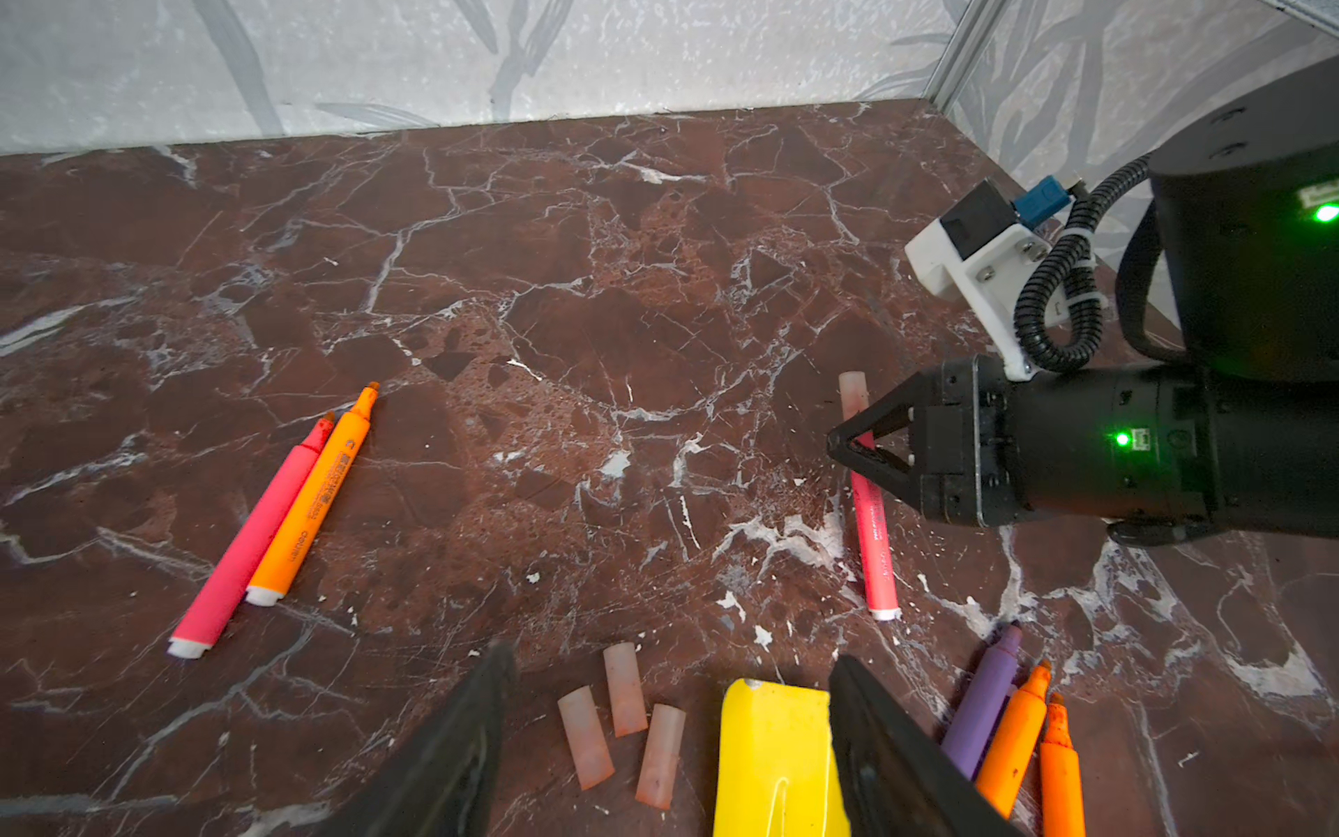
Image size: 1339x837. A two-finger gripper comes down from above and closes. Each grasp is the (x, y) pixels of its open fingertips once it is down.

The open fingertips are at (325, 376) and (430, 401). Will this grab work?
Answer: No

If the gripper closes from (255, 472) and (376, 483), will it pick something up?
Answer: Yes

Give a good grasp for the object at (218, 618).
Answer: [[255, 495], [351, 511]]

